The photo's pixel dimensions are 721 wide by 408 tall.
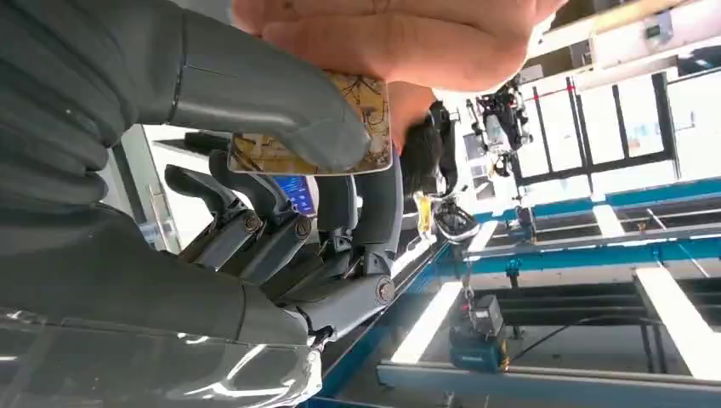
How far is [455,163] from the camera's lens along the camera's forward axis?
6.054 feet

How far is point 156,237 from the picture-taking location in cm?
319.3
